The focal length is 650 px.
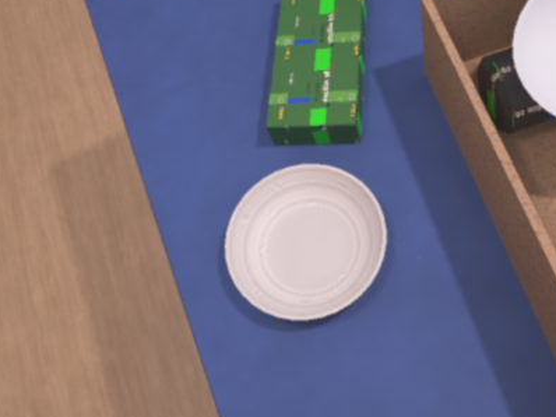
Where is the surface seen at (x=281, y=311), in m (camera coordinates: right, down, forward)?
(0.003, 0.090, 0.586)

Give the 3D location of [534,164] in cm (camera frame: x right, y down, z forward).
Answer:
(24.3, -4.2, 60.5)

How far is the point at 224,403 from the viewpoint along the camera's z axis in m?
0.592

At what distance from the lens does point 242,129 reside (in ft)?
2.299

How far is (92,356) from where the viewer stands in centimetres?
132.6

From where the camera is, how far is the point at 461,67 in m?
0.530

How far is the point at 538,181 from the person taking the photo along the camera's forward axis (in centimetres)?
59.8

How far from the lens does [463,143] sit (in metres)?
0.608

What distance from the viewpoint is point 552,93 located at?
1.762ft

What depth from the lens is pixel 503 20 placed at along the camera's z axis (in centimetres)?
61.9
